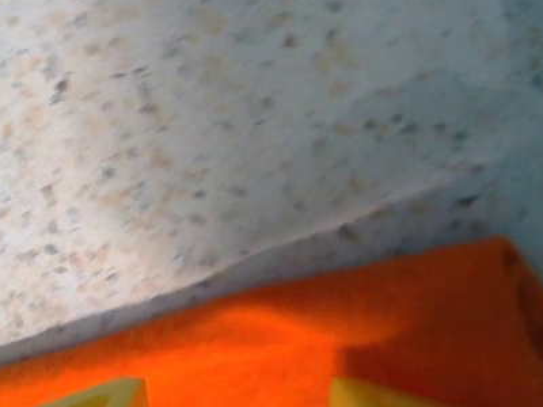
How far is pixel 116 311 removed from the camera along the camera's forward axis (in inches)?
4.95

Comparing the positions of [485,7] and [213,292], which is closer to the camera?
[485,7]

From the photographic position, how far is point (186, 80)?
0.306 feet

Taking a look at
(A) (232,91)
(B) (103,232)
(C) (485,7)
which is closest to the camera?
(C) (485,7)

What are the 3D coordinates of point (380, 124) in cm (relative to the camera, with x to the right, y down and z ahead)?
(1.6, -1.2, 8.1)

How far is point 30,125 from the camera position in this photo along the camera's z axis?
11.5 cm

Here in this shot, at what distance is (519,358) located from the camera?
78 millimetres

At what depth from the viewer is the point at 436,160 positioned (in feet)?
0.261

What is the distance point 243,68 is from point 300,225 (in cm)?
2.9

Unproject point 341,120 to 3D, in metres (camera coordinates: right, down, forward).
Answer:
(0.011, -0.013, 0.084)

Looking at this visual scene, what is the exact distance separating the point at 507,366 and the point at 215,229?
54 millimetres

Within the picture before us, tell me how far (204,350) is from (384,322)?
40 millimetres

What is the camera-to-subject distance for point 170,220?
107 mm

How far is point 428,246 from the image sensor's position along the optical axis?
8.5 cm

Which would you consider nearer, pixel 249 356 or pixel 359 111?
pixel 359 111

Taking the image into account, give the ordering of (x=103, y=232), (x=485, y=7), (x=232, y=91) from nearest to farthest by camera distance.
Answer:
(x=485, y=7) → (x=232, y=91) → (x=103, y=232)

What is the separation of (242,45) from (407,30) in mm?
26

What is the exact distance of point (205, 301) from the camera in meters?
0.111

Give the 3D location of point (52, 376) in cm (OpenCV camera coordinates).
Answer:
(-6.0, 4.7, 13.9)

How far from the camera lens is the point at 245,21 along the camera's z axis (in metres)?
0.085

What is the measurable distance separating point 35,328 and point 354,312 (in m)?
0.100
